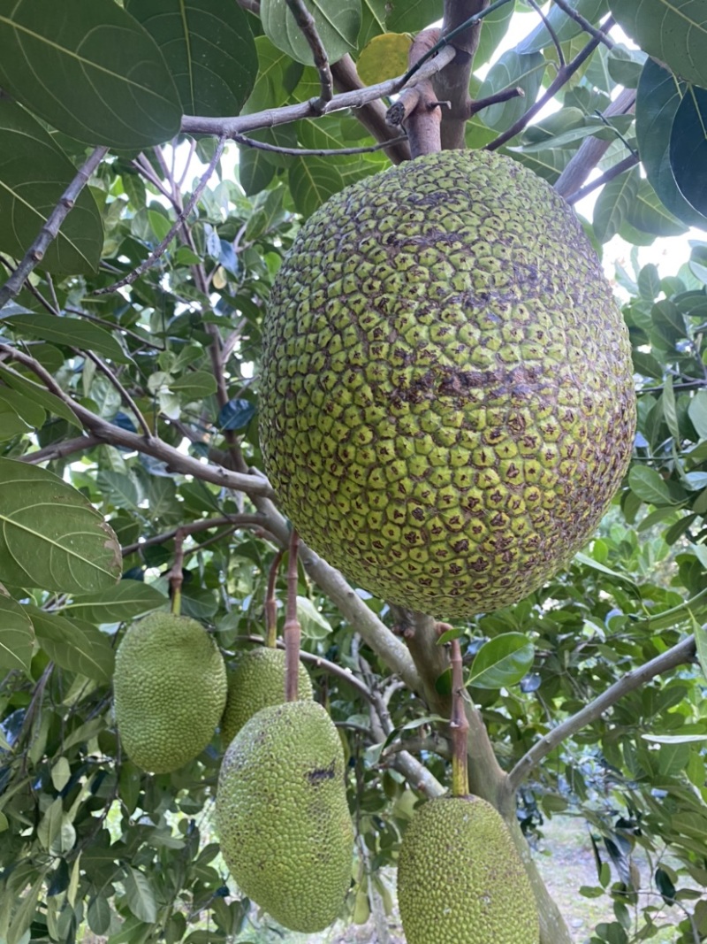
How wide should I open the fingers to get around the small jackfruit at pixel (287, 815)?
~15.3 cm

Exceeds 50 cm in width: the jackfruit at pixel (444, 384)? (Y/N)
N

What's the range from the camera to the fruit stalk at pixel (292, 627)?
~118.3 cm

How far from the camera would you say the small jackfruit at pixel (287, 815) is?
~109.3 cm

How big is the small jackfruit at pixel (287, 815) along its longest side?
~26.0 cm

